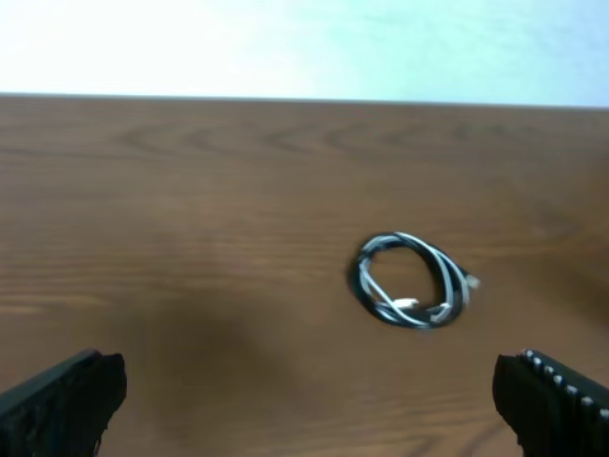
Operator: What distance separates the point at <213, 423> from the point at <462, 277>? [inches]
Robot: around 12 inches
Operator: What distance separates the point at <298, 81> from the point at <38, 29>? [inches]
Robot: around 14 inches
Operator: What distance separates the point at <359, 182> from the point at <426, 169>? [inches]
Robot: around 5 inches
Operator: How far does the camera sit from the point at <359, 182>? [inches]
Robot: around 23 inches
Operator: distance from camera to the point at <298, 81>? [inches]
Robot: around 26 inches
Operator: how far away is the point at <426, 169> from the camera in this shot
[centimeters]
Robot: around 63 centimeters
